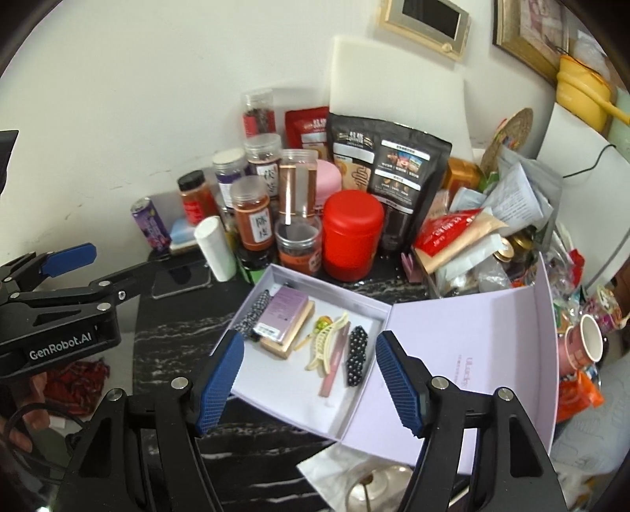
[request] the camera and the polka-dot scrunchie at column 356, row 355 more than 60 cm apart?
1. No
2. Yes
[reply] 1.
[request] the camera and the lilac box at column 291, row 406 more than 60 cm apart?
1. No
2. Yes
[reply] 1.
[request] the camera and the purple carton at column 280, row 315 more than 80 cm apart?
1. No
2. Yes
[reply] 1.
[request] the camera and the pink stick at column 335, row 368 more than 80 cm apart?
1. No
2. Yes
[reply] 1.
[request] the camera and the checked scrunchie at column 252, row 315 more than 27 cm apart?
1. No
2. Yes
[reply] 2.
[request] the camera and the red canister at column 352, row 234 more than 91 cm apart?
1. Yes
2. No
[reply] 2.
